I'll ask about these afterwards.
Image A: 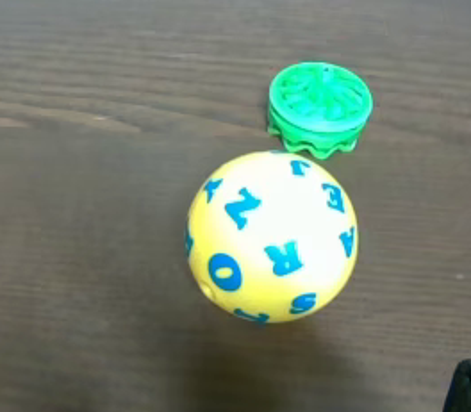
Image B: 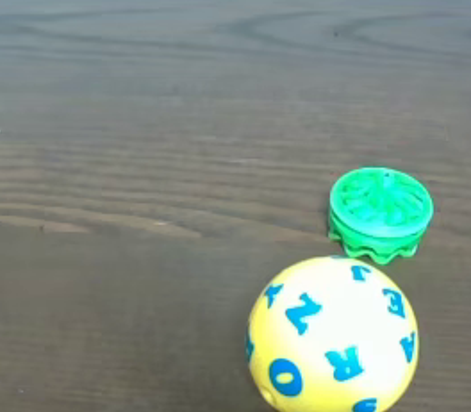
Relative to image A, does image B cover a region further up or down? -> up
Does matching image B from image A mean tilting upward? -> yes
